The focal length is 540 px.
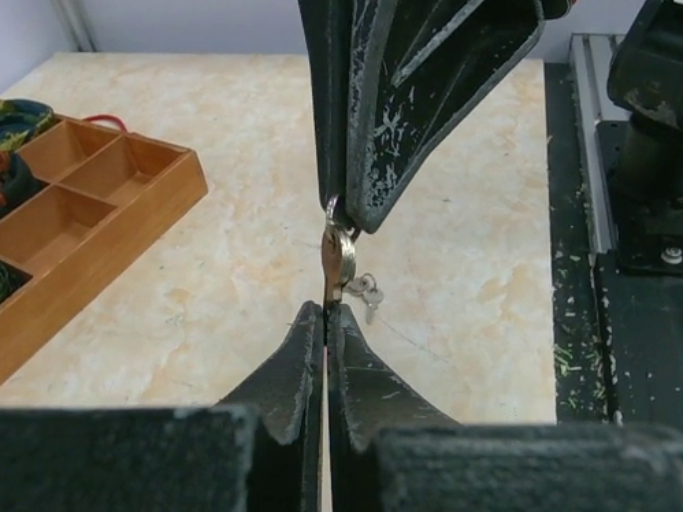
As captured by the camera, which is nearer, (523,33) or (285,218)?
(523,33)

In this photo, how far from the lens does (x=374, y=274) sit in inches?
16.29

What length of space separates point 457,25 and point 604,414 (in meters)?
0.28

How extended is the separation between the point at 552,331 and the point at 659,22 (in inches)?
8.47

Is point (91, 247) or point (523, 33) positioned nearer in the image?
point (523, 33)

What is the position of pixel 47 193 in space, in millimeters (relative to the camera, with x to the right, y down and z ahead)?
(-254, -54, 450)

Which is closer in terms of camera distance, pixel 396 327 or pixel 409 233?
pixel 396 327

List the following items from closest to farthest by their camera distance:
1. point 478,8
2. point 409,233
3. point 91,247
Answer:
point 478,8, point 91,247, point 409,233

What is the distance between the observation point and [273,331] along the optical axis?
38.3cm

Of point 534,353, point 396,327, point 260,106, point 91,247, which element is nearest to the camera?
point 534,353

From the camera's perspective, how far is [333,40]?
0.410 ft

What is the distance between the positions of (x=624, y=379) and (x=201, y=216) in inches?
13.92

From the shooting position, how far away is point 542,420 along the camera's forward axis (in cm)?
31.8

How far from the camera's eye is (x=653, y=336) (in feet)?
1.15

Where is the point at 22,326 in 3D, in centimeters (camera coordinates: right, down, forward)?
(-22.5, 5.0, 36.8)

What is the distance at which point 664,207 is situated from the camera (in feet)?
1.38

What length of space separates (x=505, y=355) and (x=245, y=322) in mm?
182

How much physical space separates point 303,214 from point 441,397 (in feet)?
0.69

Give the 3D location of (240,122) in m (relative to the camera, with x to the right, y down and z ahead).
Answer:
(-0.114, -0.150, 0.596)

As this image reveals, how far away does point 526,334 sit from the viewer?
14.34 inches

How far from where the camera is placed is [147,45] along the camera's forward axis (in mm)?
818

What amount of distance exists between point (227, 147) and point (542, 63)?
0.38 m

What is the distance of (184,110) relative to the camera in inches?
24.78
